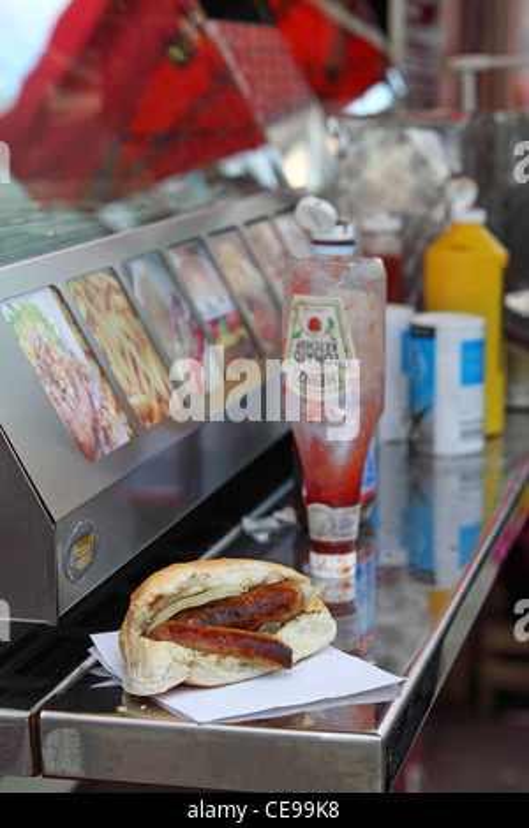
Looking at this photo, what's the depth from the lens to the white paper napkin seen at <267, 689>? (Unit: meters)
1.190 meters.
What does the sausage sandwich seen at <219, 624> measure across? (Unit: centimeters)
8.0 centimeters.
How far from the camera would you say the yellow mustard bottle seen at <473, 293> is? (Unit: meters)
1.787 meters.
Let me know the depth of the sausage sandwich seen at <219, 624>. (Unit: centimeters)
119.9 centimeters.
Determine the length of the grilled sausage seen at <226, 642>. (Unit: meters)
0.091 meters.
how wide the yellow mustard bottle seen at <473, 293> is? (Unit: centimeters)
7.7 centimeters.
